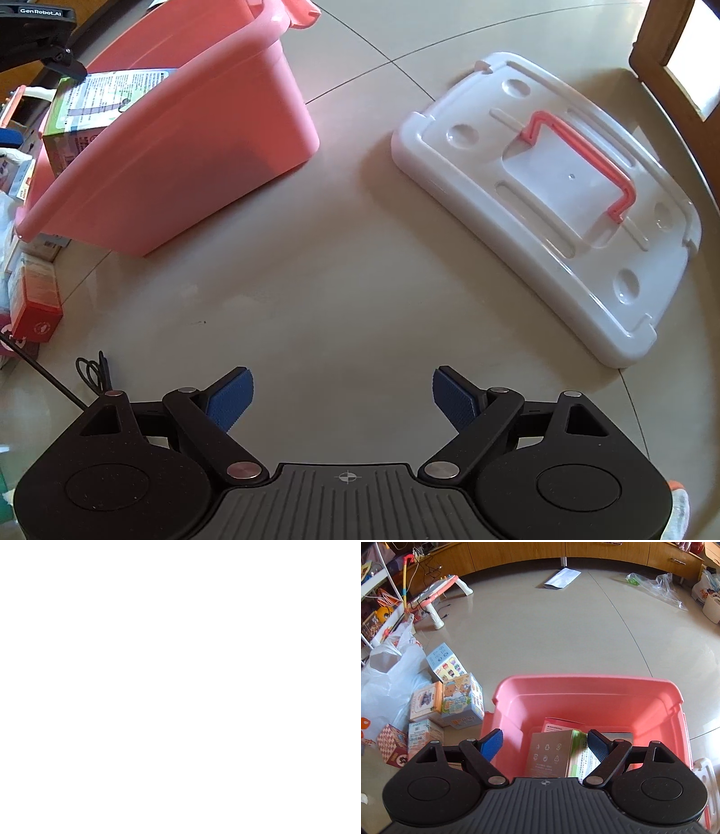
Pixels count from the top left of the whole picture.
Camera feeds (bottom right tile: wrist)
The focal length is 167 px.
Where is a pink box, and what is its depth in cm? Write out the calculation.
Location: (558, 723)
Endpoints: (543, 724), (585, 724)
Span in pixels = 585 − 543 = 42 px
True span ≈ 6.9 cm
Distance from the camera = focal length × true span ÷ span in pixels = 167 × 6.9 ÷ 42 = 27.4 cm
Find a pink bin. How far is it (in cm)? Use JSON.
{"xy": [587, 686], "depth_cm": 22.5}
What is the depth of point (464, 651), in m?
0.497
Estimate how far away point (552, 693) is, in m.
0.243
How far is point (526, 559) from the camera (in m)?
0.690
